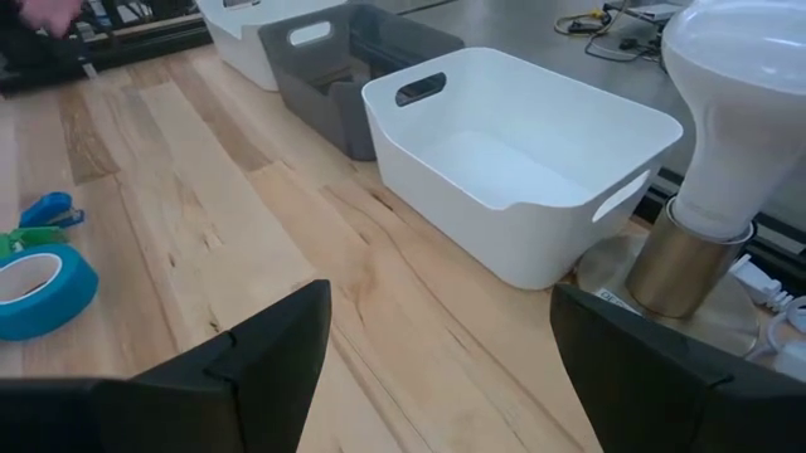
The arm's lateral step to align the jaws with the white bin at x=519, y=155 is 0.095 m right.
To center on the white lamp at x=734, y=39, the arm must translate right.
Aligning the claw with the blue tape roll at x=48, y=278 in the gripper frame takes 0.250 m left and 0.072 m down.
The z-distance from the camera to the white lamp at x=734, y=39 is 0.143 m.
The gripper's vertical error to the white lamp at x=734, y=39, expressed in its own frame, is 0.068 m up.
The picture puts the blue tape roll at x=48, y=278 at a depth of 0.274 m.
